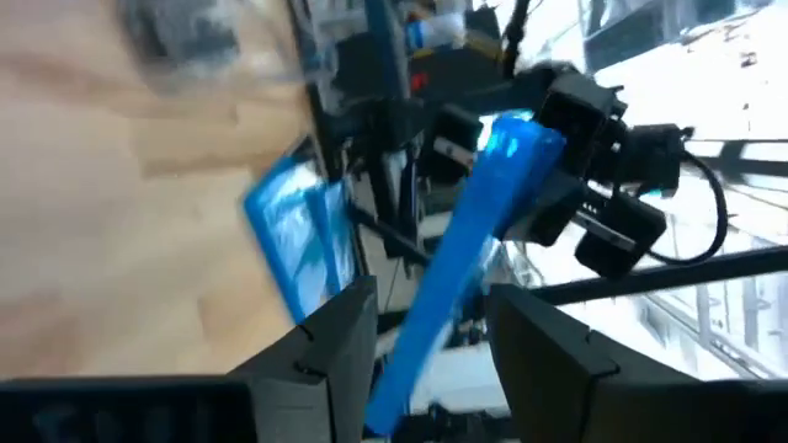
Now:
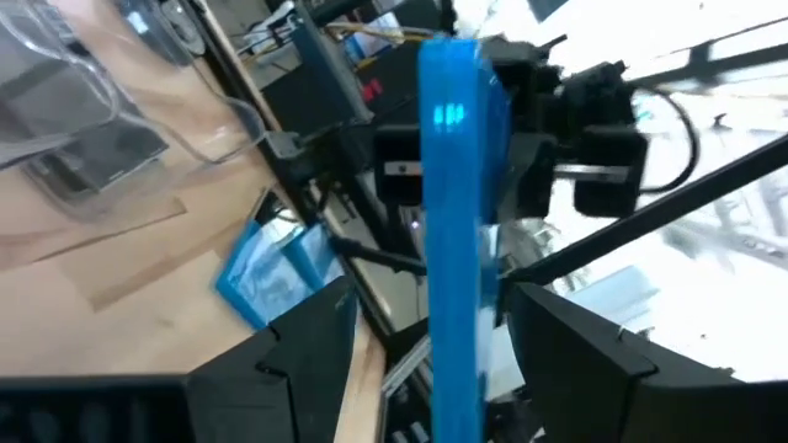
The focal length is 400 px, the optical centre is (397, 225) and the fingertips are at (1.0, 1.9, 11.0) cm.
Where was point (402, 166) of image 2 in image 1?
[449, 147]
